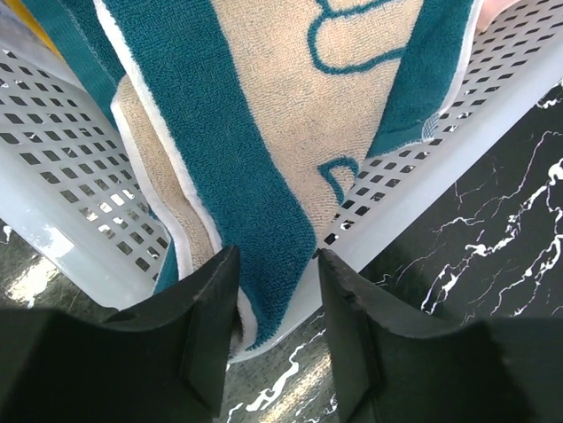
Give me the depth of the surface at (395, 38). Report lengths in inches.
7.6 inches
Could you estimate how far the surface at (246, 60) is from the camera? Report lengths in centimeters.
17.8 centimeters
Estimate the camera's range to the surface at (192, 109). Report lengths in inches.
6.8 inches
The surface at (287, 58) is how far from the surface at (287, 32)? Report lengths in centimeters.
1.2 centimeters
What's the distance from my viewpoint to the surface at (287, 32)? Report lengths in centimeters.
17.9 centimeters
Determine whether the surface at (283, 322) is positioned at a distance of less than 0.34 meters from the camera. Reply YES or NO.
YES
